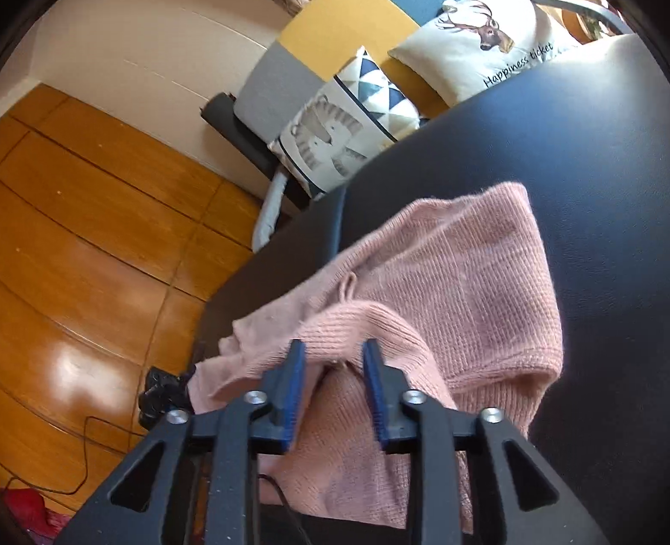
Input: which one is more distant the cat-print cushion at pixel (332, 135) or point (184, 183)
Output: Point (184, 183)
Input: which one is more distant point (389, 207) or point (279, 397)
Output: Point (389, 207)
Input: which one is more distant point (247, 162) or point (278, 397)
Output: Point (247, 162)
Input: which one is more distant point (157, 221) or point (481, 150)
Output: Point (157, 221)
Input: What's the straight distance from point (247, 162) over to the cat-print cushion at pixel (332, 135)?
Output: 77.4 cm
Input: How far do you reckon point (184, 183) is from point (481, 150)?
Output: 143.1 cm
